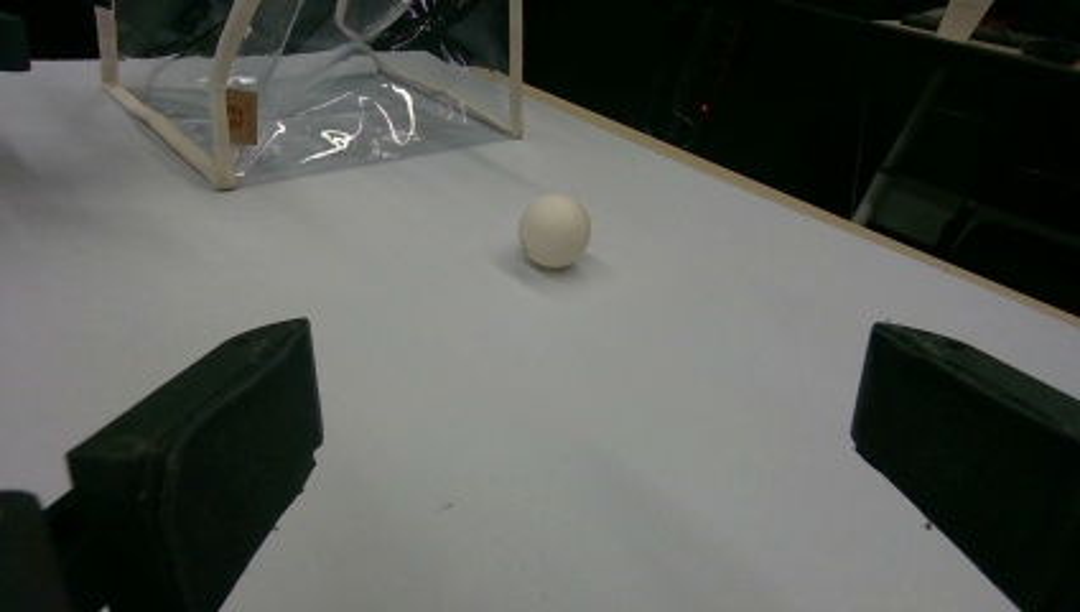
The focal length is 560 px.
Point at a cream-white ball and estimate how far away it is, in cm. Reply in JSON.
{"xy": [556, 225], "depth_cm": 29.1}
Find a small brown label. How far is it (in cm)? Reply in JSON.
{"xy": [240, 100], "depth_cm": 32.7}
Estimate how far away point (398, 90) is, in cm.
53.5
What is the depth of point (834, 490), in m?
0.215
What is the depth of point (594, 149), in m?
0.490
